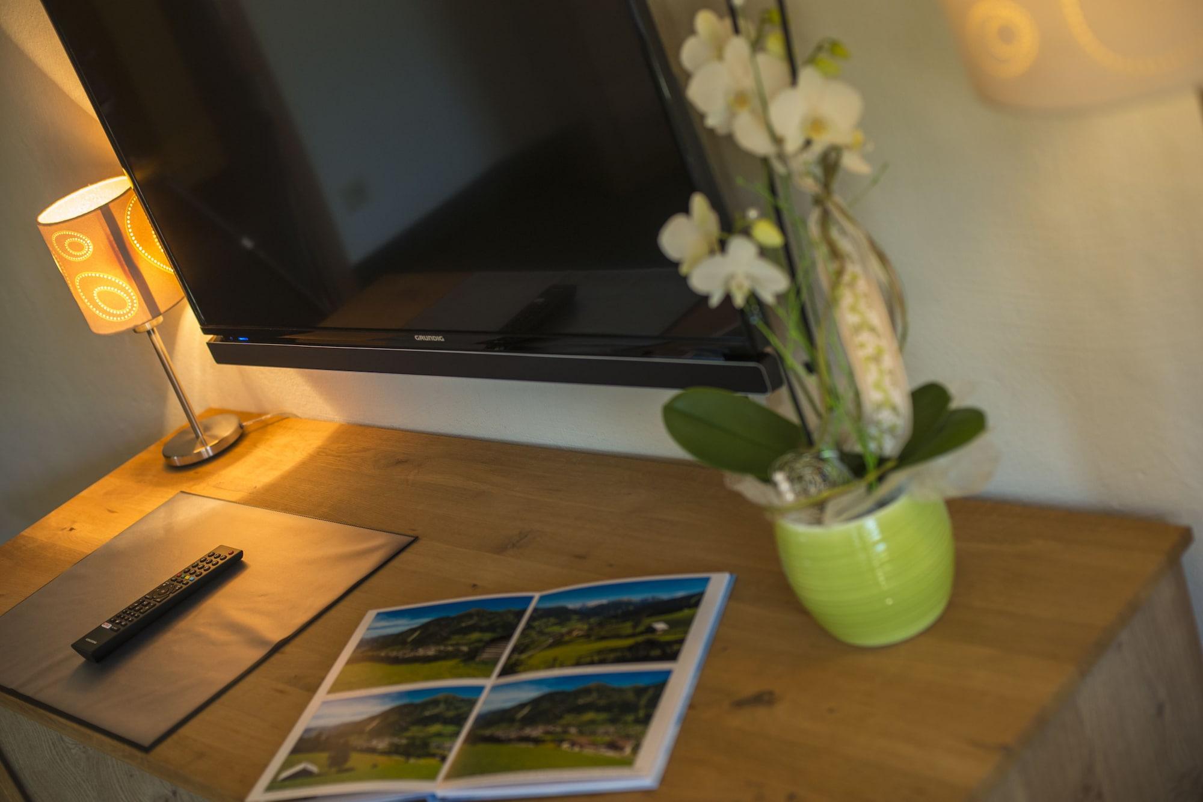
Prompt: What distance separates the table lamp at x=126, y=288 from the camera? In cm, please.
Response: From the viewpoint of this photo, the table lamp at x=126, y=288 is 199.2 centimetres away.

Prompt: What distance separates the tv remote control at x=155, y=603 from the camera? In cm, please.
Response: From the viewpoint of this photo, the tv remote control at x=155, y=603 is 168.0 centimetres away.

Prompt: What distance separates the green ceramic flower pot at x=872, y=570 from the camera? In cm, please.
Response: From the viewpoint of this photo, the green ceramic flower pot at x=872, y=570 is 124.6 centimetres away.

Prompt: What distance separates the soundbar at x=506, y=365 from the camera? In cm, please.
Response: From the viewpoint of this photo, the soundbar at x=506, y=365 is 162.3 centimetres away.

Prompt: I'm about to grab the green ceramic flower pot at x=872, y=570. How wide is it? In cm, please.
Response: Measured across, the green ceramic flower pot at x=872, y=570 comes to 12.5 centimetres.

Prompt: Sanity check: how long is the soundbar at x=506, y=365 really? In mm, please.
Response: At its longest, the soundbar at x=506, y=365 measures roughly 555 millimetres.

